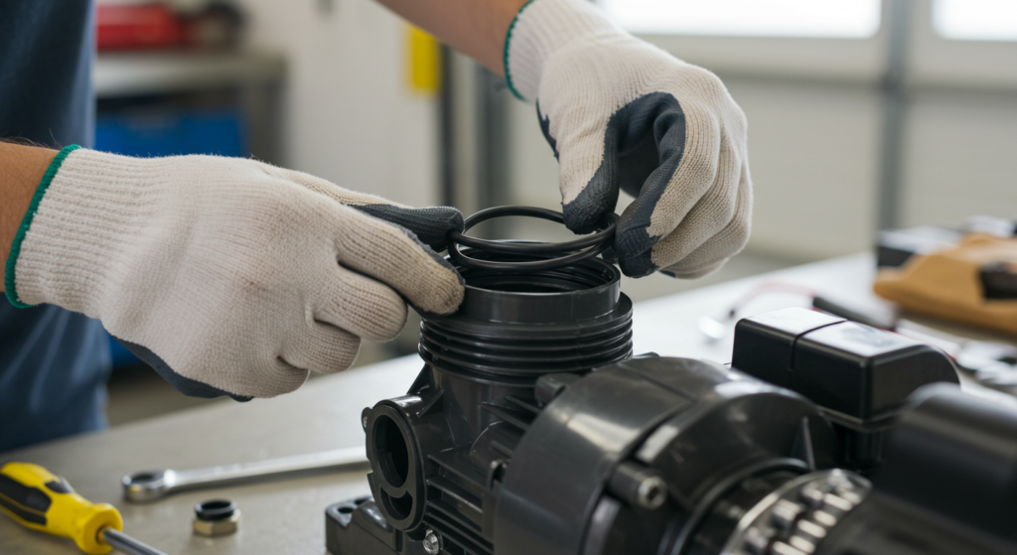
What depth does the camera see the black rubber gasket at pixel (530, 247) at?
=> 705 mm
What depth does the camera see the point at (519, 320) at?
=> 677 mm
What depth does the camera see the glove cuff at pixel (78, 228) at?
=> 693 mm
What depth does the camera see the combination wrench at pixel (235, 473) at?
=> 780 mm
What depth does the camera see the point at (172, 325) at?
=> 688 mm
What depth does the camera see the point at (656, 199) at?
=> 718 mm
